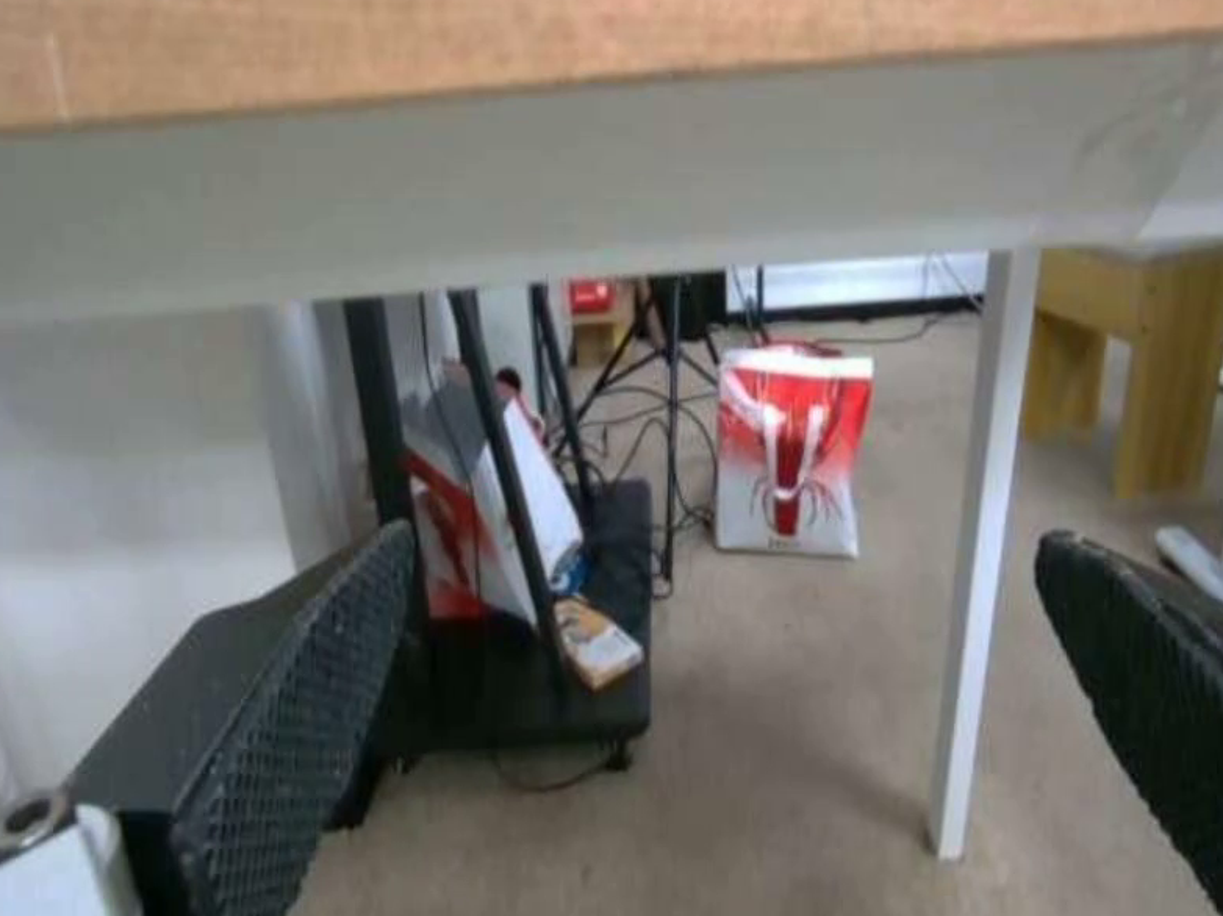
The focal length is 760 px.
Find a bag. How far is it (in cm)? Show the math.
Position in the image: (792, 415)
Edges: (718, 443), (855, 452)
Size in the image = √((855 - 718)² + (452 - 443)²) = 137 px
Actual size ≈ 26.3 cm
Distance = focal length · actual size / size in the image = 760 · 26.3 / 137 = 145.9 cm
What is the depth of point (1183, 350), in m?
1.58
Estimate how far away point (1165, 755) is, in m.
0.09
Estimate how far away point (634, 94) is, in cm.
16.3
